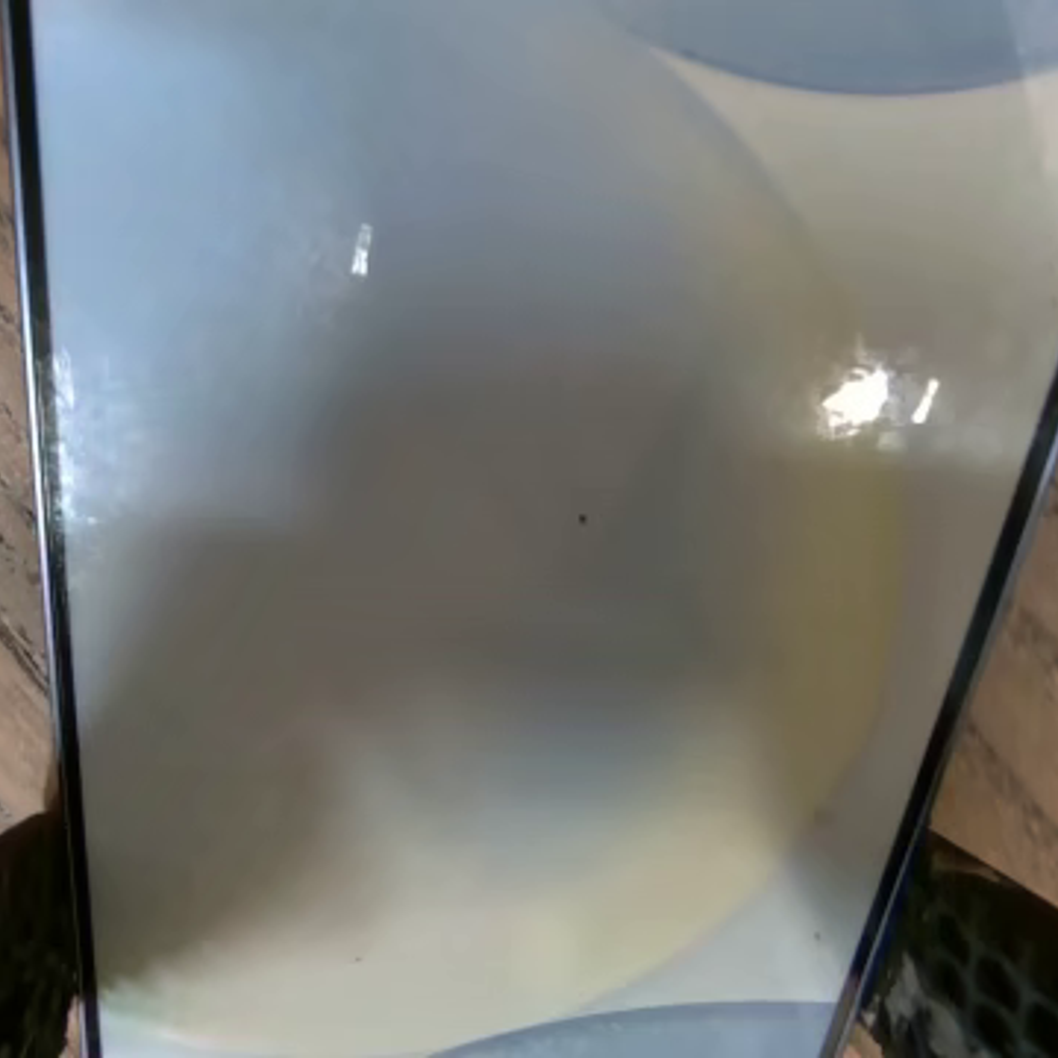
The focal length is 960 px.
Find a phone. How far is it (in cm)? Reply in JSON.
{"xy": [565, 304], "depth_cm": 7.2}
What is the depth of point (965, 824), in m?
0.098
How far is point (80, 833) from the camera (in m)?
0.089
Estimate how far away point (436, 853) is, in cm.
8.8
